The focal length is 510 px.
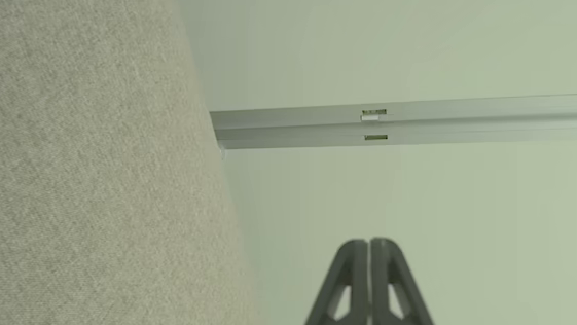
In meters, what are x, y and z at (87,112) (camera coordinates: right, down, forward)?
(-0.088, -0.021, 0.239)

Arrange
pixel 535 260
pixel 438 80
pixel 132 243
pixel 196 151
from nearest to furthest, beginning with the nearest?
pixel 132 243
pixel 196 151
pixel 438 80
pixel 535 260

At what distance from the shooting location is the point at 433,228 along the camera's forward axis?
77.4 cm

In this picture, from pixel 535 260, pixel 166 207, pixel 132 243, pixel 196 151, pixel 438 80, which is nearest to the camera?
pixel 132 243

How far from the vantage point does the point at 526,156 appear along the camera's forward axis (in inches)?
26.96

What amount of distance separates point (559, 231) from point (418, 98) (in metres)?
0.321

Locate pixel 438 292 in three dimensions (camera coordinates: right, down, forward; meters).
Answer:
(0.262, 0.227, 0.836)

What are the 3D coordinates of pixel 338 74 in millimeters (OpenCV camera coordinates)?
(67, -112, 670)

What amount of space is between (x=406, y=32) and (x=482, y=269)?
417 millimetres

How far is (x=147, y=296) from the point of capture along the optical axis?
0.273 metres

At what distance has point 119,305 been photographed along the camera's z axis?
0.247 metres

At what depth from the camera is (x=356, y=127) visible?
70.8cm

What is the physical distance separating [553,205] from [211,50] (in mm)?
534

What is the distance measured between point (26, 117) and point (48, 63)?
2.8 centimetres

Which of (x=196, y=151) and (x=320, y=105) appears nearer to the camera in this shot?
(x=196, y=151)

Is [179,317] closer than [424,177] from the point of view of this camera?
Yes

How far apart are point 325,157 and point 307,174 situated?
1.63 inches

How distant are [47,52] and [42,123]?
1.16 inches

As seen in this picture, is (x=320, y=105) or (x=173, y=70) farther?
(x=320, y=105)

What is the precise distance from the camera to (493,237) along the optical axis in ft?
2.491

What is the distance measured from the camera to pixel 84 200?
0.230m

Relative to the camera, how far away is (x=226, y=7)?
2.130 ft

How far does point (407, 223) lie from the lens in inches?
30.58
